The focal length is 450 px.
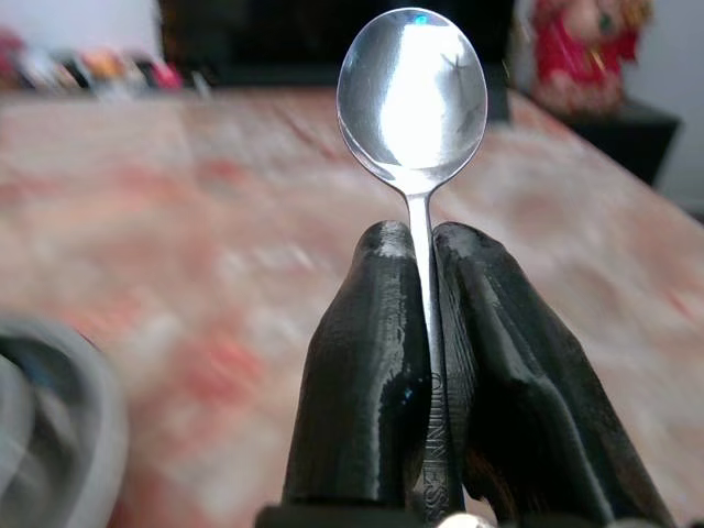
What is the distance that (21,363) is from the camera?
0.176 m

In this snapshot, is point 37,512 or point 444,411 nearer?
point 444,411

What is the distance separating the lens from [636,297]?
293 mm

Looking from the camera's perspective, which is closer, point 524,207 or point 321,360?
point 321,360

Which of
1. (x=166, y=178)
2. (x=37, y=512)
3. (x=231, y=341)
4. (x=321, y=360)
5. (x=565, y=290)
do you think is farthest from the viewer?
(x=166, y=178)

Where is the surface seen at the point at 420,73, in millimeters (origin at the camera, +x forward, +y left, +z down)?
(120, -19, -51)

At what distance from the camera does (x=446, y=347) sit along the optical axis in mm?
72

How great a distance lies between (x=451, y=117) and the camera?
118 millimetres

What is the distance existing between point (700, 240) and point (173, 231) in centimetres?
42.3

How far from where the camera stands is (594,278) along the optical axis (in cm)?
31.0

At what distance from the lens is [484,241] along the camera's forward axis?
8.2 centimetres

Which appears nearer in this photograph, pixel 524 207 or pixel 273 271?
pixel 273 271

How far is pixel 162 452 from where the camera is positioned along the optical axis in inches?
7.54

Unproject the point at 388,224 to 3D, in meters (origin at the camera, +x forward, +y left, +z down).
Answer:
(0.095, -0.008, -0.007)

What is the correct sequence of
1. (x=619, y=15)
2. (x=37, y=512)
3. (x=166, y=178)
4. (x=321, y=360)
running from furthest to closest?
1. (x=619, y=15)
2. (x=166, y=178)
3. (x=37, y=512)
4. (x=321, y=360)

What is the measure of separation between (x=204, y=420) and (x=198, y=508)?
0.042m

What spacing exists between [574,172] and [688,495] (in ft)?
1.184

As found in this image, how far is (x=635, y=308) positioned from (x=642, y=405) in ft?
0.272

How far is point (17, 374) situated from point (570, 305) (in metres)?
0.294

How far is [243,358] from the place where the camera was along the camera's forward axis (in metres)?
0.240

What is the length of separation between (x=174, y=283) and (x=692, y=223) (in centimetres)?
41.9

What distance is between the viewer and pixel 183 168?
0.476 metres

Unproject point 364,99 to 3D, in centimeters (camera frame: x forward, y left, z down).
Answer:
(12.1, -0.3, -4.3)
